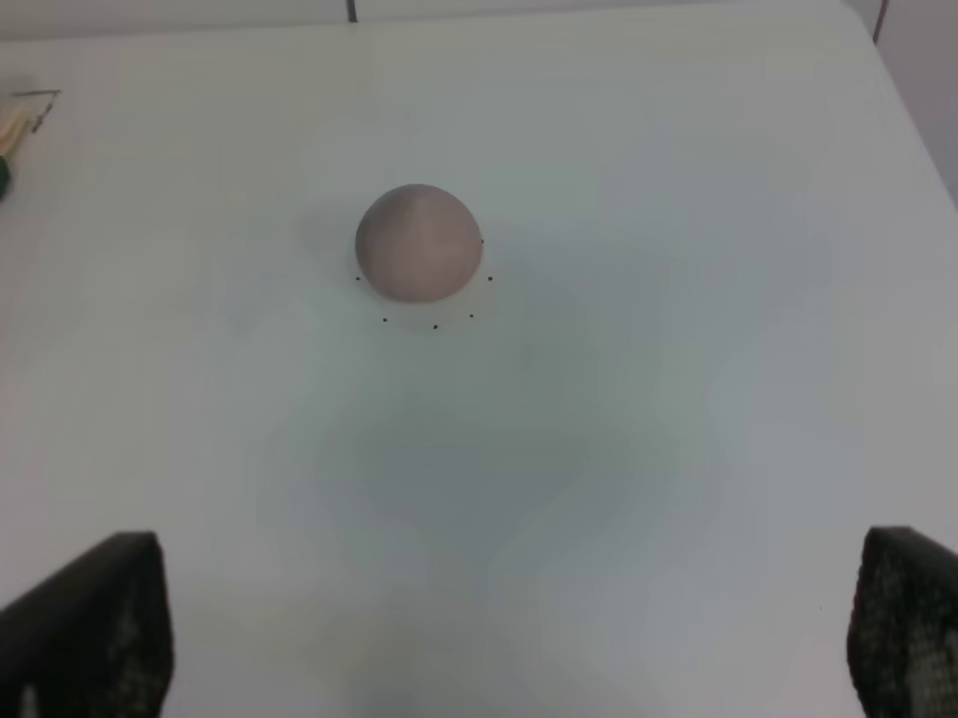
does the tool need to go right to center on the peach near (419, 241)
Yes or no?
No
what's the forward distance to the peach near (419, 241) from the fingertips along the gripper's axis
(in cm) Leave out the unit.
35.6
